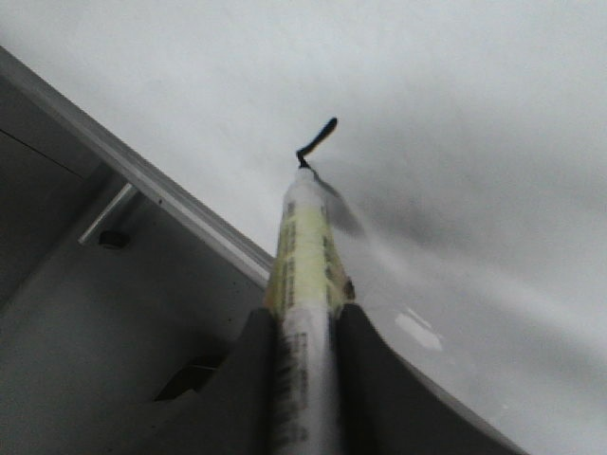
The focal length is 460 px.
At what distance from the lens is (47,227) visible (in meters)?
1.235

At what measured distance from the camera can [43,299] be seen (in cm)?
125.9

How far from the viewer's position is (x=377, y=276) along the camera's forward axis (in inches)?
7.18

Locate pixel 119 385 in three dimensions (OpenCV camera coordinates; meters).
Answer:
(-0.462, 0.412, 1.150)

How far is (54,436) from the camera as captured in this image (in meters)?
1.155

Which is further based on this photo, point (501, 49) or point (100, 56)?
point (100, 56)

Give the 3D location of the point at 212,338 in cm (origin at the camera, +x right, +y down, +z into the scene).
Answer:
(-22.8, 29.2, 112.2)

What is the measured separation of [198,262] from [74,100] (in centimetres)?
94.7

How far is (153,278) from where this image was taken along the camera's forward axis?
3.960ft

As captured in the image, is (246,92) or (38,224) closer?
(246,92)

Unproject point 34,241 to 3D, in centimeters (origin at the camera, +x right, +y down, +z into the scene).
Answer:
(-71.9, 6.2, 123.4)

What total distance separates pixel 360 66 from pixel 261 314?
3.36 inches

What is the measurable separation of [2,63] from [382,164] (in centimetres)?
27.3

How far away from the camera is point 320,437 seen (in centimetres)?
8.3

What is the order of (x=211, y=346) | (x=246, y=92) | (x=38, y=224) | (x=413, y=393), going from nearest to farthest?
(x=413, y=393) → (x=246, y=92) → (x=211, y=346) → (x=38, y=224)

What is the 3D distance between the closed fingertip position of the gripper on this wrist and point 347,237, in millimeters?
72

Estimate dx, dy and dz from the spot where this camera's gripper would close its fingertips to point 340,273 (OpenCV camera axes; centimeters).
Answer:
(0.9, -1.6, 1.2)

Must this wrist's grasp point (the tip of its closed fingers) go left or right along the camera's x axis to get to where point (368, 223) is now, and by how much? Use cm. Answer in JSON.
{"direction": "right", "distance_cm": 2.2}

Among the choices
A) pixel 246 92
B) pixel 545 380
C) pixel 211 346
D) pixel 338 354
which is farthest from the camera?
pixel 211 346

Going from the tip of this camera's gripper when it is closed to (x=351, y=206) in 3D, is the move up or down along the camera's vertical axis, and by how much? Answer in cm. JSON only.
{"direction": "up", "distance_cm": 3.6}

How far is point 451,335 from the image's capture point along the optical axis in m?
0.172

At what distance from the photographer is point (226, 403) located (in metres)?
0.074

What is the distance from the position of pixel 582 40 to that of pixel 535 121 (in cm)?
2.2

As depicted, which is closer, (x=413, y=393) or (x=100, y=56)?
(x=413, y=393)

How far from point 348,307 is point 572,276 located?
7.0 centimetres

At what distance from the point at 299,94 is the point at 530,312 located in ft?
0.350

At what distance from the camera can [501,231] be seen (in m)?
0.143
